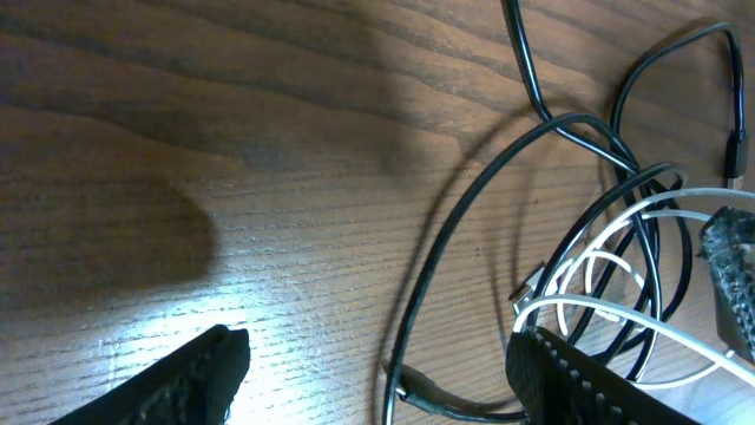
Query: Would you say the small plug located at (737, 139) is less than 100 mm from the gripper's fingertips?
Result: Nope.
